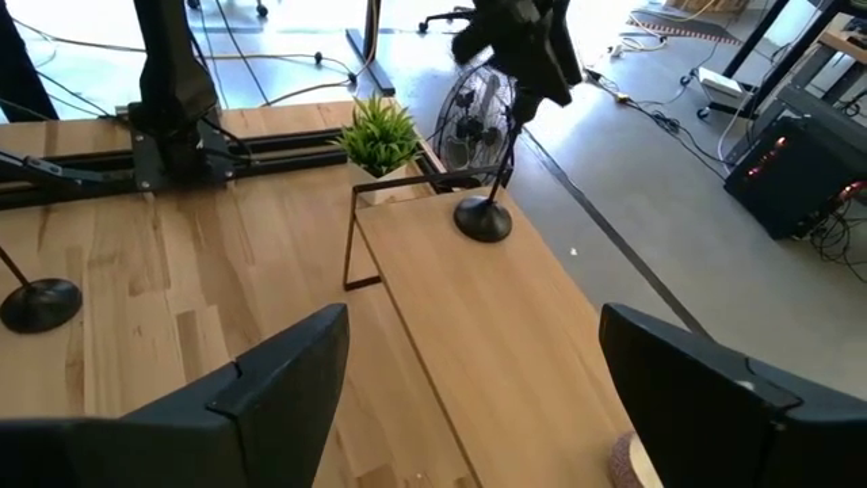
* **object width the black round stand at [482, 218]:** 6 cm
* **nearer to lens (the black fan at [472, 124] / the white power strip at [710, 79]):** the black fan
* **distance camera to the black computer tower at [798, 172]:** 228 cm
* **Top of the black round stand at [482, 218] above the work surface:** 17 cm
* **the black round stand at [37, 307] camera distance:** 46 cm
